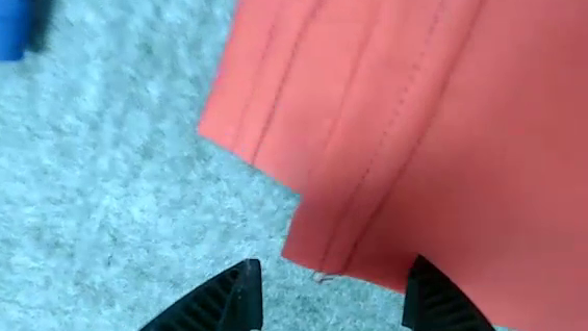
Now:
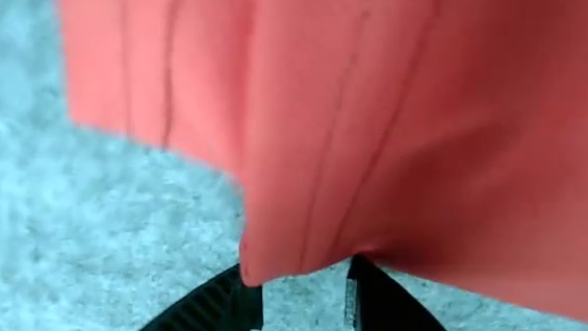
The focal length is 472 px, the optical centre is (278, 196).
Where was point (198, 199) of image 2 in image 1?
[245, 221]
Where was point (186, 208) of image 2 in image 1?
[234, 228]
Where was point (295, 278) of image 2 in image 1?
[307, 294]
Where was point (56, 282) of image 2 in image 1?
[117, 288]
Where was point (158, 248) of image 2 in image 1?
[206, 261]
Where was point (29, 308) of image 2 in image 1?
[86, 313]
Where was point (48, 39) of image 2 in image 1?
[171, 98]
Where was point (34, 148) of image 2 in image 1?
[138, 173]
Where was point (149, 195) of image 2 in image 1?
[210, 215]
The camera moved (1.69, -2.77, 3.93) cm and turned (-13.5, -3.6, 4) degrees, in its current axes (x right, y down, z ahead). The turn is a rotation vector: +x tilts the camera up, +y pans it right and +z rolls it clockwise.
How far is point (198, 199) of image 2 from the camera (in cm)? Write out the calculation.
Same point in image 1: (245, 221)
Lens distortion: small
Corrected for the turn = (245, 221) rotated by (13.5, 3.6, -4) degrees = (272, 110)
Disparity in y = 110 - 199 = -89 px
Pixels from centre = 110 - 196 = -86 px
Depth = (focal length * move down - pixels from centre * move ahead) / disparity = (472 * (-2.77) - (-86) * 3.93) / (-89) = (-1307.44 - (-337.98)) / (-89) = -969.46 / (-89) = 10.9 cm
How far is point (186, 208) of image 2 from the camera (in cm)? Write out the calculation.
Same point in image 1: (234, 228)
Lens distortion: small
Corrected for the turn = (234, 228) rotated by (13.5, 3.6, -4) degrees = (262, 118)
Disparity in y = 118 - 208 = -90 px
Pixels from centre = 118 - 196 = -78 px
Depth = (focal length * move down - pixels from centre * move ahead) / disparity = (472 * (-2.77) - (-78) * 3.93) / (-90) = (-1307.44 - (-306.54)) / (-90) = -1000.9 / (-90) = 11.1 cm
